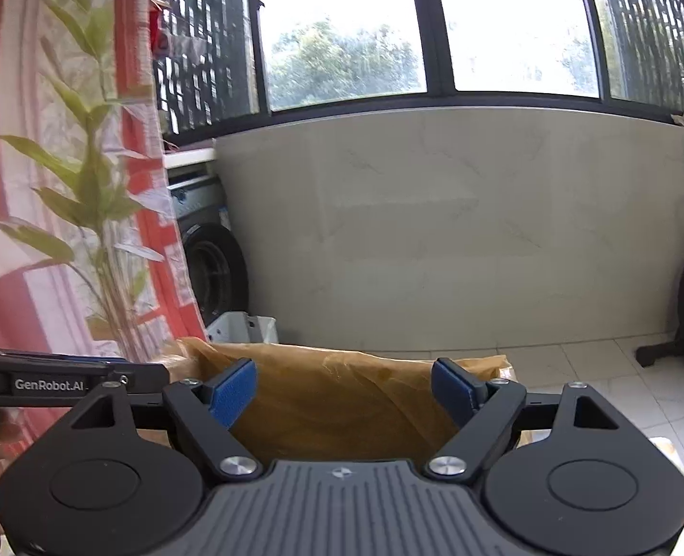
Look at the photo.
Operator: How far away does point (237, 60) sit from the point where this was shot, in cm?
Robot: Approximately 133.3 cm.
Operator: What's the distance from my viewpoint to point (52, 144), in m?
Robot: The depth is 0.422 m.
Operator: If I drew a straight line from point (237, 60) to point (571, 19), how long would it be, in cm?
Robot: Best guess: 147.2 cm.
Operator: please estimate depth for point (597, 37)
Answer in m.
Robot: That's 0.926 m.
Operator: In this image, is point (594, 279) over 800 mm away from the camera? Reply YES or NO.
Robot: YES
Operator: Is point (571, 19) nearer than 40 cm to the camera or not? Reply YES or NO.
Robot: NO
